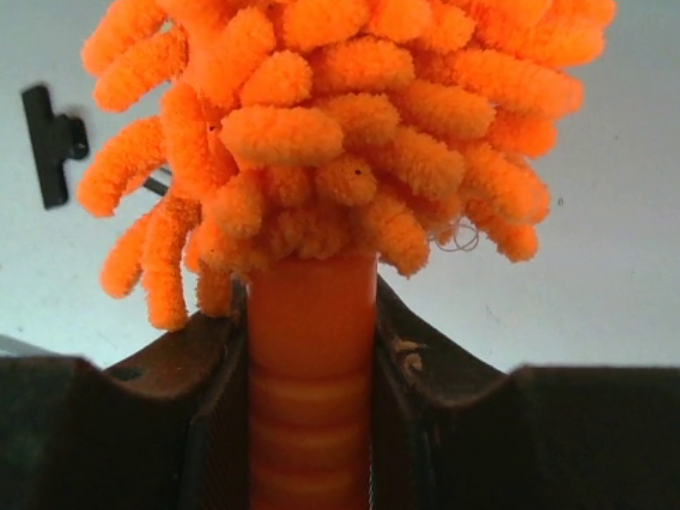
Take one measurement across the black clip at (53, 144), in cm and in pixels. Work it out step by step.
Real size: about 4.4 cm
Edge pixels: (32, 149), (86, 138)
Apparent size = sqrt((86 - 32)^2 + (149 - 138)^2) = 55 px
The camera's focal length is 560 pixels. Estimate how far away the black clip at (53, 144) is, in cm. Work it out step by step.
Depth = focal length * real size / apparent size = 560 * 4.4 / 55 = 44.8 cm
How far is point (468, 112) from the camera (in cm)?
8.2
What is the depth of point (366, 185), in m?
0.080
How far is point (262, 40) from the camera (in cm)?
7.5
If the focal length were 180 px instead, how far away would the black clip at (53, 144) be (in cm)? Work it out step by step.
Depth = focal length * real size / apparent size = 180 * 4.4 / 55 = 14.4 cm
